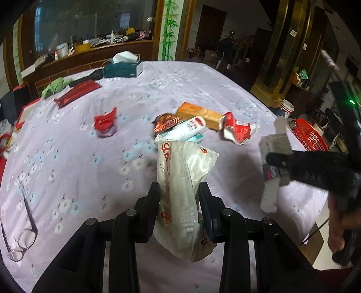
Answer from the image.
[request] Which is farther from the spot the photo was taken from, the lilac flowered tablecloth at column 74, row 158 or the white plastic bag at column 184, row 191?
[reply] The lilac flowered tablecloth.
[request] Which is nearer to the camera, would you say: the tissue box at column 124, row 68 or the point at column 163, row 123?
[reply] The point at column 163, row 123.
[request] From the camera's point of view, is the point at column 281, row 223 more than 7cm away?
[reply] Yes.
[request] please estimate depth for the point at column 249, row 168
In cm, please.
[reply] Around 24.4cm.
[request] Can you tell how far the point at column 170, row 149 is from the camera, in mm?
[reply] Around 126mm.
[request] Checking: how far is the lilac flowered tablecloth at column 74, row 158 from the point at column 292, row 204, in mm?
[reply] Around 431mm.
